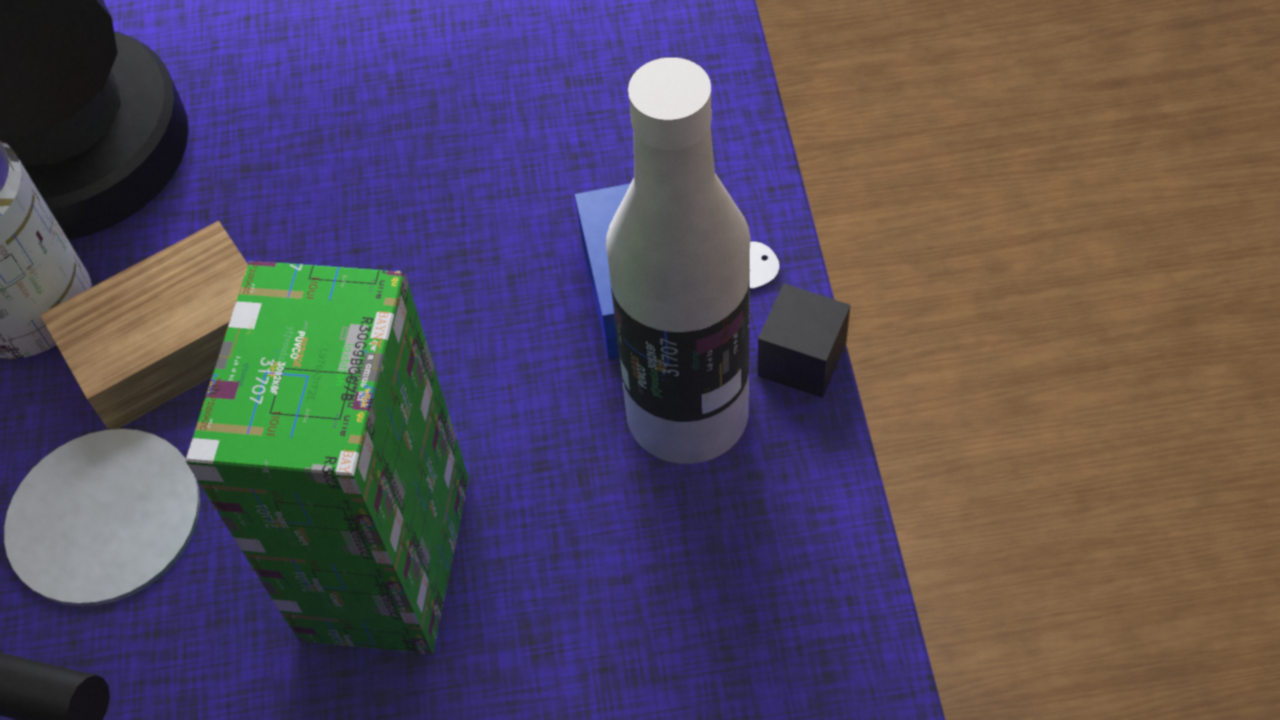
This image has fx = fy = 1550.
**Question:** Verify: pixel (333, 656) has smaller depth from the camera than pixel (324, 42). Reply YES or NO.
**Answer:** YES

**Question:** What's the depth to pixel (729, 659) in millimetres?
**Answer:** 689 mm

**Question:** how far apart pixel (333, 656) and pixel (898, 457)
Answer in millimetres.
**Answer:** 1181 mm

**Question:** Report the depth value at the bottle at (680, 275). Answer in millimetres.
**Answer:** 619 mm

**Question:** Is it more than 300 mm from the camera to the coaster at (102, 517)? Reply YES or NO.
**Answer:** YES

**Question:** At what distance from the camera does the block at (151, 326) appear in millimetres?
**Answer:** 763 mm

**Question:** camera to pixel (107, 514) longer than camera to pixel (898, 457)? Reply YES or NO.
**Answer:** NO

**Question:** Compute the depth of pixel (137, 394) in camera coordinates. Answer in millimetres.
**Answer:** 761 mm

